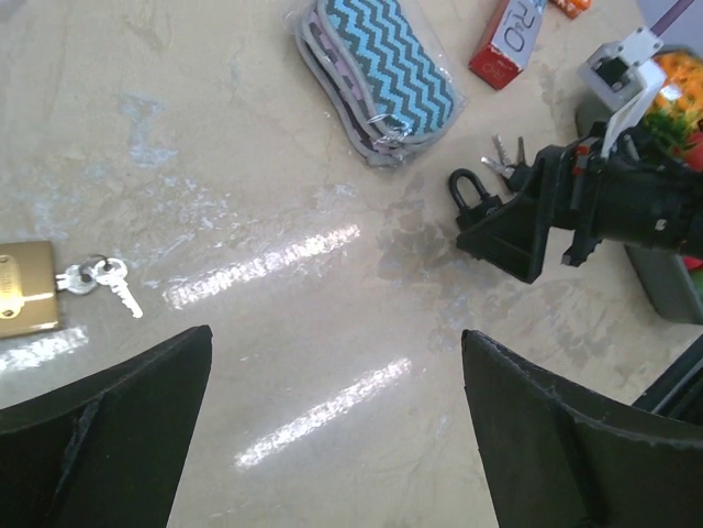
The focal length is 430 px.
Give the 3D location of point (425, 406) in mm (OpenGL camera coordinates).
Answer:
(59, -122, -377)

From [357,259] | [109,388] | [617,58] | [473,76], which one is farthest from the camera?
[473,76]

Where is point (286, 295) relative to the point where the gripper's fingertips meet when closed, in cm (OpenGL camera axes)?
(-4.9, 0.2, -19.3)

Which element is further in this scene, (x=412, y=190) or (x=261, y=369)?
(x=412, y=190)

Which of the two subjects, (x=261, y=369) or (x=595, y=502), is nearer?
(x=595, y=502)

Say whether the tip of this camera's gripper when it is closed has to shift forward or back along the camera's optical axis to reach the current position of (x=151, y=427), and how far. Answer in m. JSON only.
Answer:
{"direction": "back", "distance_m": 0.044}

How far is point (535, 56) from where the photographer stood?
52.7 centimetres

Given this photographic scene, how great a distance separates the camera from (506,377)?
0.340 feet

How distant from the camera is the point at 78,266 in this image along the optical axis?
0.282 metres

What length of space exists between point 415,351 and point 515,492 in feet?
0.938

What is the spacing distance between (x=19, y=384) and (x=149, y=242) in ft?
0.381

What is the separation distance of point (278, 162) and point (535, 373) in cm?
30.0

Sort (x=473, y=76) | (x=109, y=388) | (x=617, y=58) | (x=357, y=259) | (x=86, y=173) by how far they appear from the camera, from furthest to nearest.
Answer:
(x=473, y=76), (x=357, y=259), (x=86, y=173), (x=617, y=58), (x=109, y=388)

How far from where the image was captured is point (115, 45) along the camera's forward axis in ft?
1.043

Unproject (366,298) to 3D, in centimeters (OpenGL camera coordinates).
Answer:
(0.7, -2.7, -37.0)

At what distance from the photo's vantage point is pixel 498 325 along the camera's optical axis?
428 mm

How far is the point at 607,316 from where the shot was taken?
1.652 ft

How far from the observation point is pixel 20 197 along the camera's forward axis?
0.276 meters

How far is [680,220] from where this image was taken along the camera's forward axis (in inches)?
11.02

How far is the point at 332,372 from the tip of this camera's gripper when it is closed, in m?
0.207

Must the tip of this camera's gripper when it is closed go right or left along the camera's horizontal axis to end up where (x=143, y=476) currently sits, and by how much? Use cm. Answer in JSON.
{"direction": "left", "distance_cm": 4.3}

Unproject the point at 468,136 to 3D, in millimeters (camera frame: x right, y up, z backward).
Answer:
(117, 139, -455)

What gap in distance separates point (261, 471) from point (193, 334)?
8.61 inches

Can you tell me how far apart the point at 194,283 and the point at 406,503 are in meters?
0.248

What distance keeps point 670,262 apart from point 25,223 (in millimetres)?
611

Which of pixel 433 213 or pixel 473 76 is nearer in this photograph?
pixel 433 213

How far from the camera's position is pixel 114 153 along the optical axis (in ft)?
0.999
